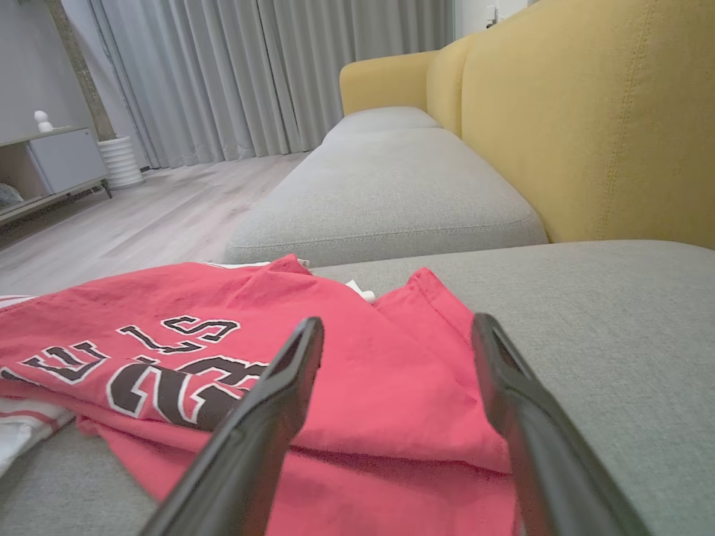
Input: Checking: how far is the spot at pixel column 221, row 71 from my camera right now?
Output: About 3419 mm.
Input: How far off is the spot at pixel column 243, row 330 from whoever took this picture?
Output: It's roughly 282 mm from the lens.
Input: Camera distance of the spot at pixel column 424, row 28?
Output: The spot at pixel column 424, row 28 sits about 3160 mm away.
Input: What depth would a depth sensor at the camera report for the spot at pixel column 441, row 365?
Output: It's roughly 203 mm from the lens.
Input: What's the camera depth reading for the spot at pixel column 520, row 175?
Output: I'd say 748 mm.
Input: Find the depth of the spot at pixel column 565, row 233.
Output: The camera is 563 mm from the spot at pixel column 565, row 233.
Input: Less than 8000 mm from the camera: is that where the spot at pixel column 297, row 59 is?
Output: yes
